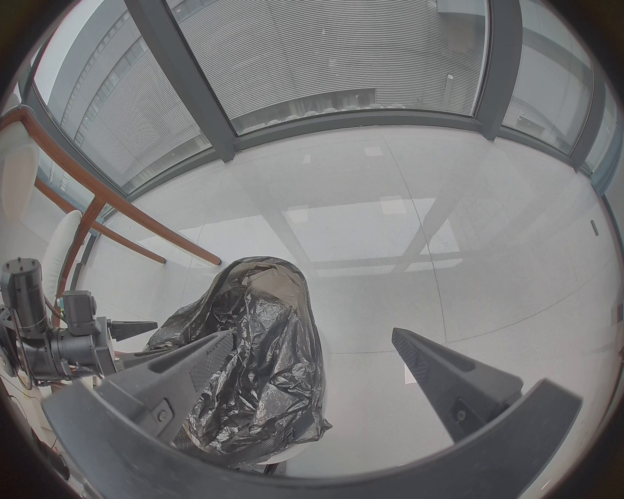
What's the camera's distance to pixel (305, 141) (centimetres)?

72.4 cm

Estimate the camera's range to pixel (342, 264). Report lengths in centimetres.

43.3 cm

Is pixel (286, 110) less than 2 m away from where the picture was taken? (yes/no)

yes

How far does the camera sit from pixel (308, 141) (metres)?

0.721 m

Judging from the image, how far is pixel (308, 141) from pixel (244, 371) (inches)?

34.1 in

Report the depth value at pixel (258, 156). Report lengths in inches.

29.7 in

